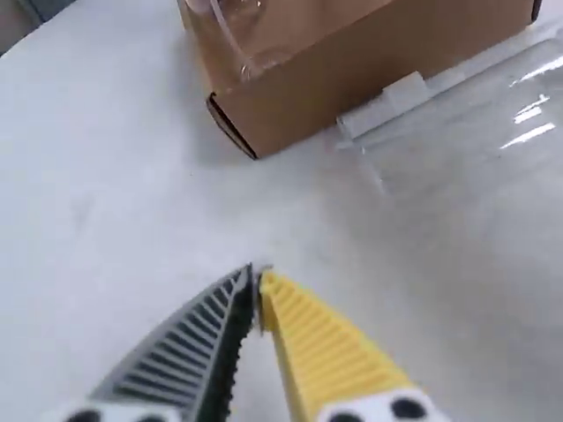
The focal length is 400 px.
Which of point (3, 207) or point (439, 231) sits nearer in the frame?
point (439, 231)

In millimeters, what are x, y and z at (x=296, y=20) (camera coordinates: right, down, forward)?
(12, -142, 300)

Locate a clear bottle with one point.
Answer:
(459, 96)

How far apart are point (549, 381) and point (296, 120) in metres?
0.17

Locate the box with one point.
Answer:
(351,61)

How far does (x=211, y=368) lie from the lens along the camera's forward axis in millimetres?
91

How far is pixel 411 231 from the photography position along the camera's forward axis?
7.73 inches

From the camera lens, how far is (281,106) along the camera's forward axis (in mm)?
226

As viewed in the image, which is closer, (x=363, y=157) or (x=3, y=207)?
(x=363, y=157)

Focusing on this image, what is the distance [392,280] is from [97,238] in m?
0.21

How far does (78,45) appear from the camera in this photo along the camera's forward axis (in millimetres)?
429

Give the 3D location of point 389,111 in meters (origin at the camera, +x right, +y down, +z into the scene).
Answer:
(0.061, -0.056, 0.226)

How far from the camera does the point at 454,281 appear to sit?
0.587 ft

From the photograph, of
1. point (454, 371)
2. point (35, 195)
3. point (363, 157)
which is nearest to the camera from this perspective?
point (454, 371)

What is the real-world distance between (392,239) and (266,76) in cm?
10.6

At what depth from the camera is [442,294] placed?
17.9 cm

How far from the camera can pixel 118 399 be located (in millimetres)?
81

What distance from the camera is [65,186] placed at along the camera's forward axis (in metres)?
0.33

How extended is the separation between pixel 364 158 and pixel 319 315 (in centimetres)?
13.4
